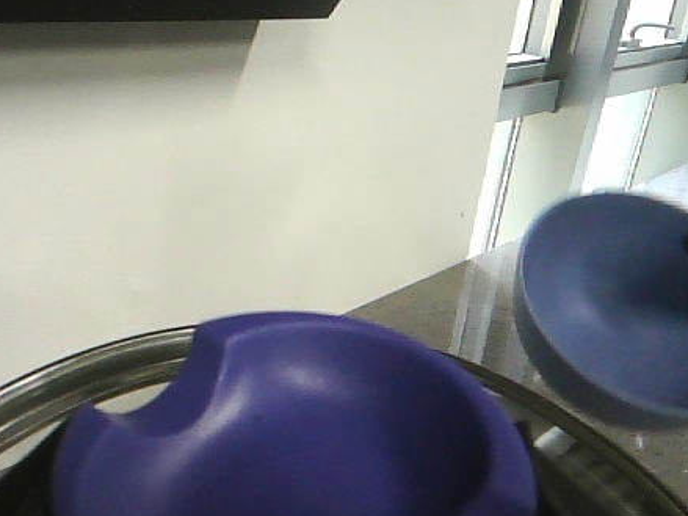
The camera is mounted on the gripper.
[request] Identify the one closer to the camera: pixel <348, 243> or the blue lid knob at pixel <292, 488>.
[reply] blue lid knob at pixel <292, 488>
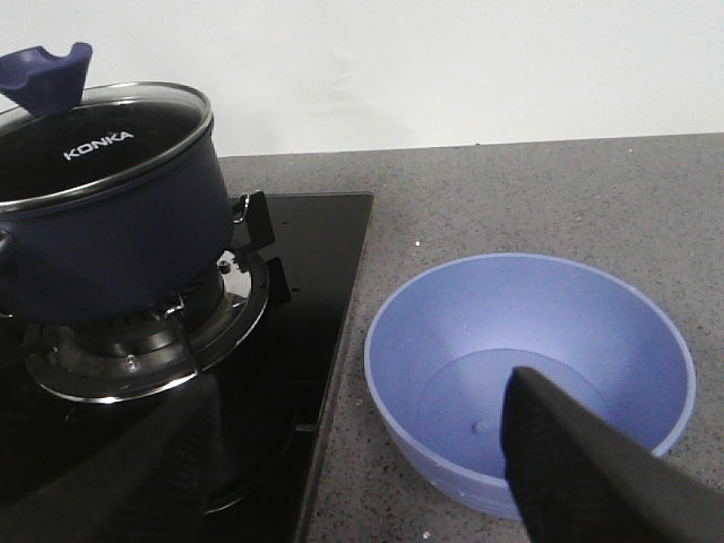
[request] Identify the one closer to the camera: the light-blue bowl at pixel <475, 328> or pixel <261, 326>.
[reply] light-blue bowl at pixel <475, 328>
